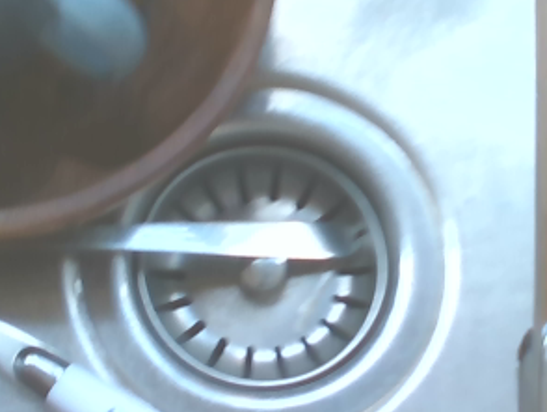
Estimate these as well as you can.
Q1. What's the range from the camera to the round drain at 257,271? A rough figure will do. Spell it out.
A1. fourteen inches

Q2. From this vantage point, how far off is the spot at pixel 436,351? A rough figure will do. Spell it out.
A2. thirteen inches

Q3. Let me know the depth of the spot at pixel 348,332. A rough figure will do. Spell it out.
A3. fourteen inches

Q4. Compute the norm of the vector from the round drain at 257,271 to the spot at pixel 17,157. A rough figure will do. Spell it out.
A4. three inches

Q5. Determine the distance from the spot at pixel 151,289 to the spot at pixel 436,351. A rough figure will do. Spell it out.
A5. four inches

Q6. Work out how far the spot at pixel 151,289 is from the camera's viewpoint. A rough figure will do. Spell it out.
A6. fourteen inches

